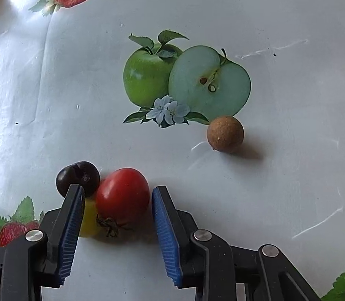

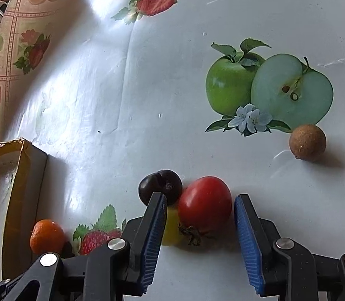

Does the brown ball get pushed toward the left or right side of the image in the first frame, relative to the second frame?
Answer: Left
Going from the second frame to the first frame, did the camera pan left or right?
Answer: Right
